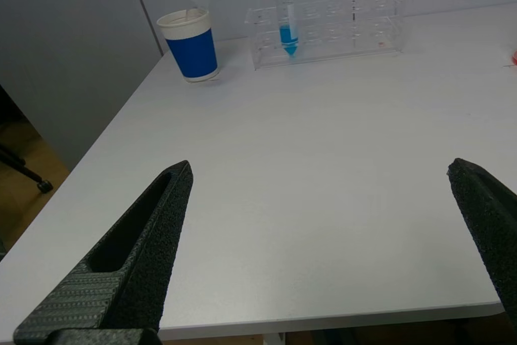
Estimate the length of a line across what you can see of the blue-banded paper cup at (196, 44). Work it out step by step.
Physical size: about 6.3 cm
Edges: (170, 49), (213, 42)
Apparent size = sqrt((213 - 170)^2 + (49 - 42)^2) = 44 px
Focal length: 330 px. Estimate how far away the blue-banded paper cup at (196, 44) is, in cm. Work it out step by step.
Depth = focal length * physical size / apparent size = 330 * 6.3 / 44 = 47.2 cm
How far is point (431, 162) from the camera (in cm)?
31.0
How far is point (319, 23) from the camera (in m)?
0.598
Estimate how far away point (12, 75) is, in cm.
79.4
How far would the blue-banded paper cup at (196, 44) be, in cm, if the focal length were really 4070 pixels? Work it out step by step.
Depth = focal length * physical size / apparent size = 4070 * 6.3 / 44 = 582.8 cm
